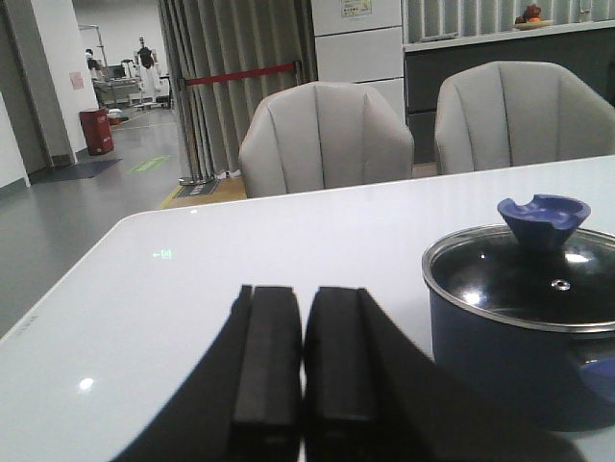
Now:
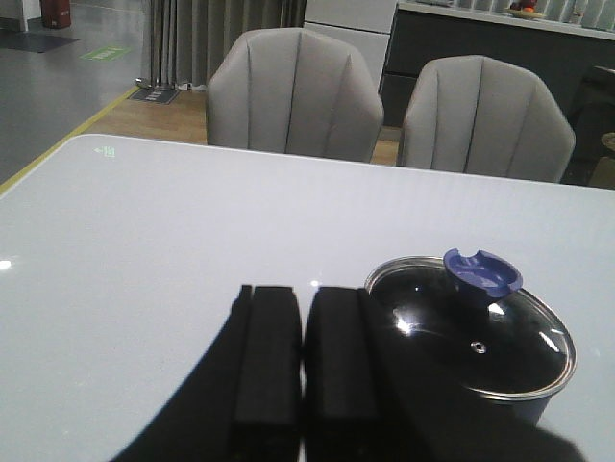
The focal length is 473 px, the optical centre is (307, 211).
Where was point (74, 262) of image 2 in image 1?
[137, 318]
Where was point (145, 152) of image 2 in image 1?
[190, 217]
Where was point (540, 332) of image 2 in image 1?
out of view
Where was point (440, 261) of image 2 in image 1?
[499, 225]
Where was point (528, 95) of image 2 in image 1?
[554, 84]
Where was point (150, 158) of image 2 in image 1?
[195, 221]
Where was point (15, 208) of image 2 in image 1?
[78, 285]
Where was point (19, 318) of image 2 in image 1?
[91, 375]
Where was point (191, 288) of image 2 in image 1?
hidden
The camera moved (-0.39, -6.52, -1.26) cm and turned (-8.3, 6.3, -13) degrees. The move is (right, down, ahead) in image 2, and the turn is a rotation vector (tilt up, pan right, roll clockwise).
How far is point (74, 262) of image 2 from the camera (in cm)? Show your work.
Match in image 1: (137, 318)
Lens distortion: small
With the camera's turn undone = (137, 318) rotated by (8.3, -6.3, 13) degrees = (66, 204)
Shift in y = 204 − 262 = -58 px
Pixels from centre = 204 − 211 = -7 px
Depth = (focal length × move down − pixels from centre × move ahead) / shift = (473 × (-6.52) − (-7) × (-1.26)) / (-58) = (-3083.96 − 8.82) / (-58) = -3092.78 / (-58) = 53.3 cm
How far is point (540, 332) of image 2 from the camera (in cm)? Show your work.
Match in image 1: out of view, so can't triangulate
Estimated depth ≈ 38.4 cm
